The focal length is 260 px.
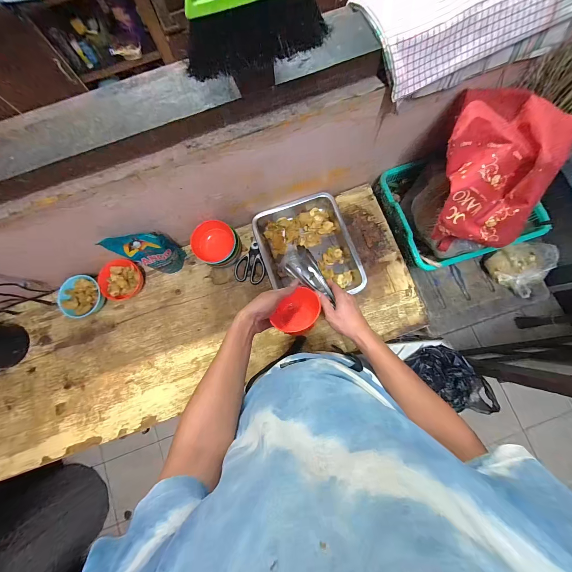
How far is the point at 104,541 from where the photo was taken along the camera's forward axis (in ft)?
0.89

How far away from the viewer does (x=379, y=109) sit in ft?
1.62

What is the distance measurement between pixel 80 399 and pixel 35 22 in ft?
4.71

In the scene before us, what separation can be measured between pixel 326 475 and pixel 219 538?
9.3 centimetres

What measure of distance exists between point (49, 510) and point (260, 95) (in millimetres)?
1604

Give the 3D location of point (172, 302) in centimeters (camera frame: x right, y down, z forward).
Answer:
(-31.9, 4.7, 72.7)

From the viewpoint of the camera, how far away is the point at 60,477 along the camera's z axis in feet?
3.58

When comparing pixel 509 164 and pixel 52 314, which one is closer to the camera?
pixel 509 164

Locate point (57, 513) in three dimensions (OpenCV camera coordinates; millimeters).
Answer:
(-918, 914, 1038)

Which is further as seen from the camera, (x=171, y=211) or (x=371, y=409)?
(x=171, y=211)

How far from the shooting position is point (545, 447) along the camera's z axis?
1.37 m

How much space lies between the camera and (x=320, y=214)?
0.73 metres

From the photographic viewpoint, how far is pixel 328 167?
674mm

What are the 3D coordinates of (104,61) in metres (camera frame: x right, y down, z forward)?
(-0.860, -1.063, 1.221)

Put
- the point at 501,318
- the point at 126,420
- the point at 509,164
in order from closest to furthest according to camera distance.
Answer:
the point at 509,164 → the point at 126,420 → the point at 501,318

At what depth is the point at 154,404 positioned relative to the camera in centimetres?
68.0

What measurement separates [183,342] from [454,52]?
82.8 cm

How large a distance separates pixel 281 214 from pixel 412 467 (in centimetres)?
67.2

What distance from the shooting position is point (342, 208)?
0.76 m

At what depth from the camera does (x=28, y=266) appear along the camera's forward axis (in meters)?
0.64

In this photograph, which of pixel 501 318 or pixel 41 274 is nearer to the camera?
pixel 41 274

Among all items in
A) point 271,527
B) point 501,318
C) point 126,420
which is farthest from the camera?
point 501,318

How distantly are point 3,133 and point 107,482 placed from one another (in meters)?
1.62
